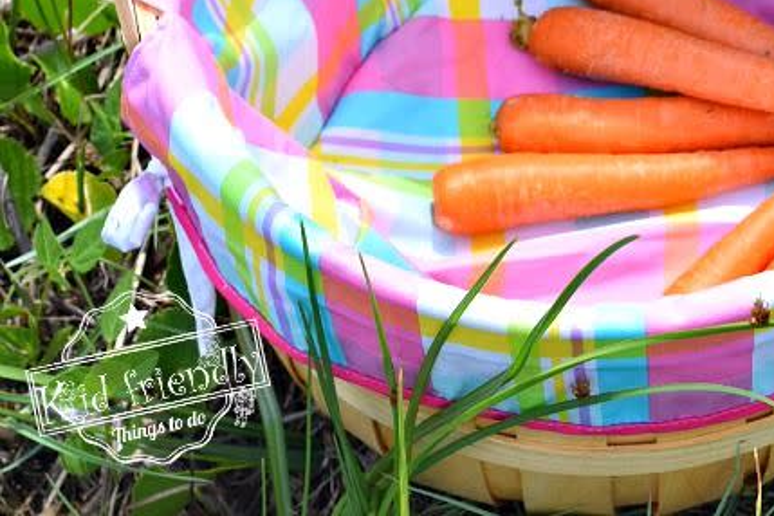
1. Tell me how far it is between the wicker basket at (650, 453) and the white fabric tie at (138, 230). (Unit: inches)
6.7 inches.
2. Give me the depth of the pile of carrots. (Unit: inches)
34.5 inches.
